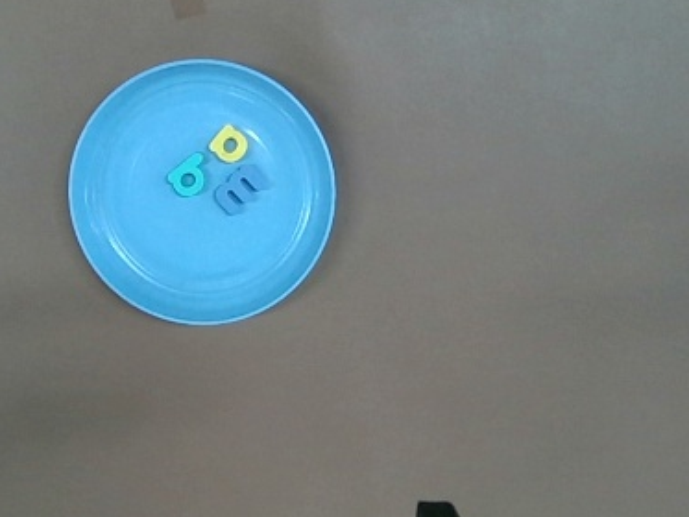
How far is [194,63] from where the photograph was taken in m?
0.504

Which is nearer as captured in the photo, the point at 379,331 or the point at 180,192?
the point at 180,192

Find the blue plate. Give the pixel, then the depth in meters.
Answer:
[137,261], 0.540 meters

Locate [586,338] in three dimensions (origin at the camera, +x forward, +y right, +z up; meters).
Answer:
(0.608, 0.193, -0.065)

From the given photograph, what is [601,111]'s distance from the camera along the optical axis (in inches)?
22.68

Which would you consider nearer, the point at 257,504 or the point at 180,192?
the point at 180,192

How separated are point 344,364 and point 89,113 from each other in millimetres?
281

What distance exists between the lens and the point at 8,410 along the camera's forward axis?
0.553 metres

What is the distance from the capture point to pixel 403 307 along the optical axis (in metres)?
0.583

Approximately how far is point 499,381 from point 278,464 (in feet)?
0.636

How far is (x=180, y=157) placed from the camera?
535mm

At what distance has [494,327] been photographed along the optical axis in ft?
1.955

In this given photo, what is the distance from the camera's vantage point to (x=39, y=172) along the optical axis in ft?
1.720

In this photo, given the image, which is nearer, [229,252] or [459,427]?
[229,252]

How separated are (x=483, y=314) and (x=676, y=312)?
158 millimetres

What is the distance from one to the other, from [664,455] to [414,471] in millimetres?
210

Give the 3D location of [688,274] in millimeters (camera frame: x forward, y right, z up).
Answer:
(609, 272, -12)

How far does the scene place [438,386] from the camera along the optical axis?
0.599 meters
